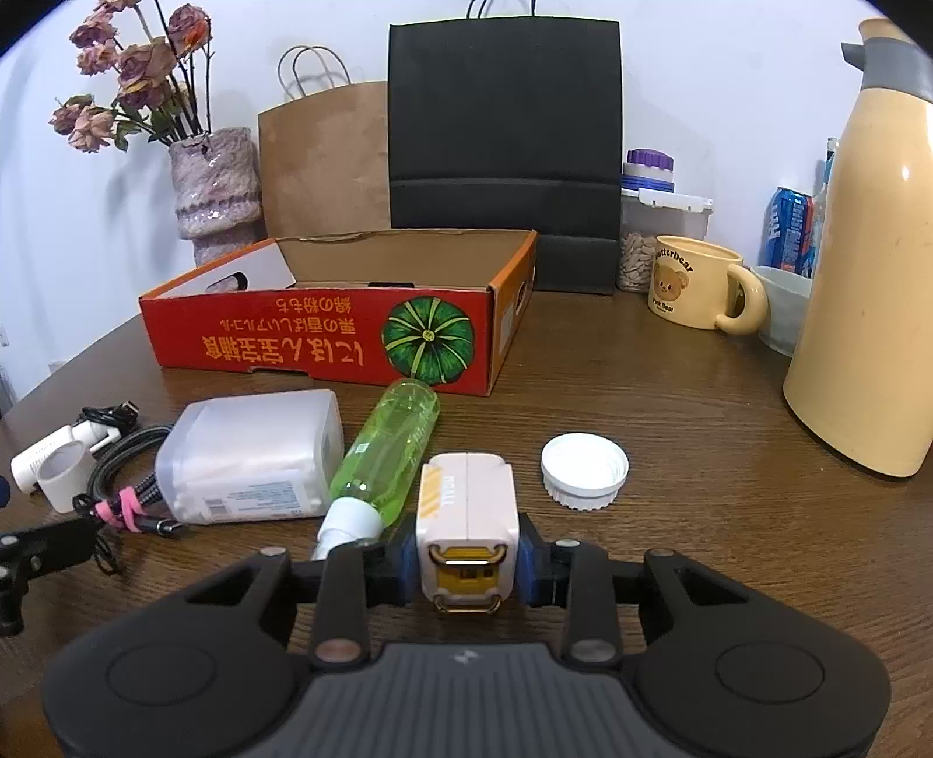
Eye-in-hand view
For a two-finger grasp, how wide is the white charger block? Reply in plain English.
Probably around 3 centimetres.

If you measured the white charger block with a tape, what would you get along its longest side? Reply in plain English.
It's about 5 centimetres long.

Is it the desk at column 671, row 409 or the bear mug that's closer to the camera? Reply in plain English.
The desk is closest.

